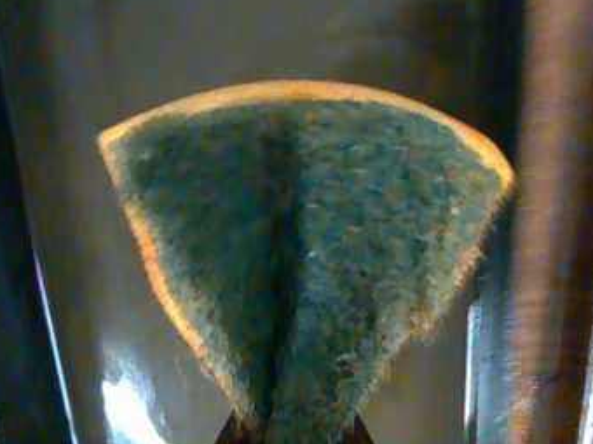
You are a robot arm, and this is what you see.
The surface at <286, 274> and the surface at <170, 340>: distance?
approx. 17.4cm

The surface at <487, 295> and the surface at <545, 107>: distance?
approx. 6.9cm

The surface at <389, 143> and the surface at <464, 98>: distance?
approx. 11.8cm

For the surface at <545, 107> and the surface at <170, 340>, whose distance to the camera is larger?
the surface at <170, 340>

